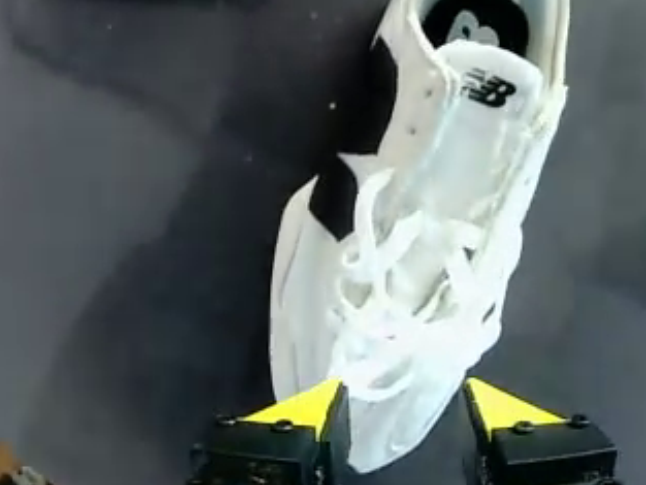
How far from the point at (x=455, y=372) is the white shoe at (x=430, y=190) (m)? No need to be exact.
around 0.07m
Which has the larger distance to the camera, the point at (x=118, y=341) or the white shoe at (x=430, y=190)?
the point at (x=118, y=341)
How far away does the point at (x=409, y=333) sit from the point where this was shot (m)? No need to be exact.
around 0.15m
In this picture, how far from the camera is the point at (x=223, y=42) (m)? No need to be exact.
around 0.25m
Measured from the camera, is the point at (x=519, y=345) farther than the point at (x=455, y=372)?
yes
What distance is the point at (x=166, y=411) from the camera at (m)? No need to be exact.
around 0.25m
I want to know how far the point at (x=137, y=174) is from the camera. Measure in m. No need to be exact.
around 0.25m
